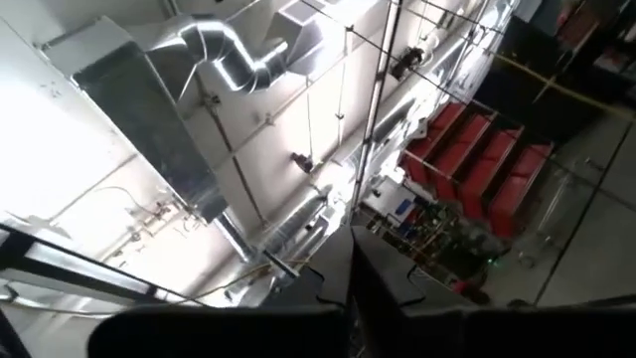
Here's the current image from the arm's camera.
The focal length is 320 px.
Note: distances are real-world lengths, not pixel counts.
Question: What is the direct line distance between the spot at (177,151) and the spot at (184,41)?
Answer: approx. 66 cm

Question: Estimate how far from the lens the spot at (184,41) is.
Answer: approx. 180 cm

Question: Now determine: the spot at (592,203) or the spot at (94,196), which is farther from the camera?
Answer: the spot at (592,203)

